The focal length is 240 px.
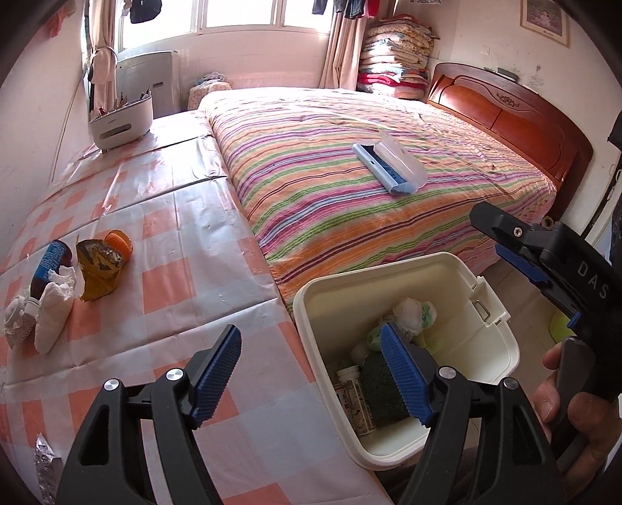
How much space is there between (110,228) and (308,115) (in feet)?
2.003

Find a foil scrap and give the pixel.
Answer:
(47, 466)

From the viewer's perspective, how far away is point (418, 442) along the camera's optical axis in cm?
12.6

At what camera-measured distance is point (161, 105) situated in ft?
4.274

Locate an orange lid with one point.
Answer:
(119, 241)

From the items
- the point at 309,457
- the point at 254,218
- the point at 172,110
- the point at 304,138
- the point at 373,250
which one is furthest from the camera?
the point at 172,110

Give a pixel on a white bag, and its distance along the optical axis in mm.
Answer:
[412, 311], 260 mm

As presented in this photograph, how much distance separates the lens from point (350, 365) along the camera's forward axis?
32.3 cm

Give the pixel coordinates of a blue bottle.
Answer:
(53,258)

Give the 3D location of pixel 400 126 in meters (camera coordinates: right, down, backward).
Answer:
(0.315, -0.482, -0.693)

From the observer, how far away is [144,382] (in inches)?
5.46

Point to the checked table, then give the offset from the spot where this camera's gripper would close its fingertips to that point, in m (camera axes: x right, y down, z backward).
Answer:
[175,233], offset (-0.162, -0.072, -0.122)

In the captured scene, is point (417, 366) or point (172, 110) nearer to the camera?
point (417, 366)

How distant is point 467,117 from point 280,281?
7.351 ft

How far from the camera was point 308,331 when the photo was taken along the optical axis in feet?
0.579

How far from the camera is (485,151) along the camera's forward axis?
81.2cm

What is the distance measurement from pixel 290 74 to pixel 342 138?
2399mm

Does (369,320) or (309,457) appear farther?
(369,320)

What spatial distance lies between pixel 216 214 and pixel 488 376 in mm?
387

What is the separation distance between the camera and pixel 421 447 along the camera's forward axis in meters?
0.120

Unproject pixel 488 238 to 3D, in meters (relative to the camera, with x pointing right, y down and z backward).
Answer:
(0.495, -0.071, -0.530)

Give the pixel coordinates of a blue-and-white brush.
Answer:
(389,167)

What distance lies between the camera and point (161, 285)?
0.203 m
